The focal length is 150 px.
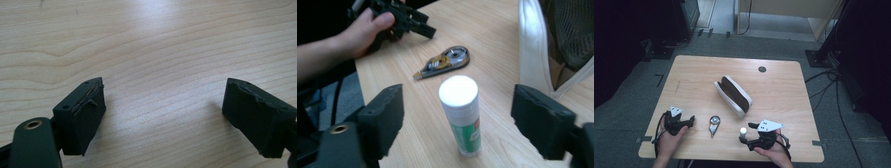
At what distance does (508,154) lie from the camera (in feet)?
0.504

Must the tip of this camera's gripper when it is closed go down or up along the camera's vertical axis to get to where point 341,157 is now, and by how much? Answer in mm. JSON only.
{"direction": "down", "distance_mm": 17}

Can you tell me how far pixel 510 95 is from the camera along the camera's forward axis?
0.199m

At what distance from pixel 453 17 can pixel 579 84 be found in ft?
0.998

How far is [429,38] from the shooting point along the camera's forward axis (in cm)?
33.0

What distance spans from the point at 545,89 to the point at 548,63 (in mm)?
39

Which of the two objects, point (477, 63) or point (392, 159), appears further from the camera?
point (477, 63)

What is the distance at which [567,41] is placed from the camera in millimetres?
168

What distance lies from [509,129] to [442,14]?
350 mm

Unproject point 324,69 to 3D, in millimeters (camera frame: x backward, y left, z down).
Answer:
(-322, 257, -30)

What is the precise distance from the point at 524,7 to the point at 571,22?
3.09 inches

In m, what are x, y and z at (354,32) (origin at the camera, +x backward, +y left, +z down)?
(-0.294, 0.176, -0.100)

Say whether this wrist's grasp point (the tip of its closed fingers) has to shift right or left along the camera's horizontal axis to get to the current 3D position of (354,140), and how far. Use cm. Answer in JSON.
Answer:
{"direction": "left", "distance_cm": 4.2}

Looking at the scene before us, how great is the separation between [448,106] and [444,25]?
0.315 m

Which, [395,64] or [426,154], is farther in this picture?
[395,64]

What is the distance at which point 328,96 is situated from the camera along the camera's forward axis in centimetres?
124.1

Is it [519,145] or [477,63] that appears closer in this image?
[519,145]

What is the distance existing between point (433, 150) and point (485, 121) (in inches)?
2.69

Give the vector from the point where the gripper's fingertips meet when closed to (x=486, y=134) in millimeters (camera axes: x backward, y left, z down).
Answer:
(-59, -38, 51)

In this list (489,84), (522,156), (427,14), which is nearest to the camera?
(522,156)

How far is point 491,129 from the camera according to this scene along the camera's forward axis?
0.174 m

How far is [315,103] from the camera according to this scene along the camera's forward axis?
3.844 feet

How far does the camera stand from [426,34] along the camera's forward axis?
31.9cm

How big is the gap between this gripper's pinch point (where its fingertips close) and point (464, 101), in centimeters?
2.1

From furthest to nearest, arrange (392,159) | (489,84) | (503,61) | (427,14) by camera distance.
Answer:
(427,14) > (503,61) > (489,84) > (392,159)

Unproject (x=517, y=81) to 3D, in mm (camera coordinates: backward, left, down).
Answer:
(-213, -101, -3)

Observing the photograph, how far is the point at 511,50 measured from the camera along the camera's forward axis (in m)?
0.259
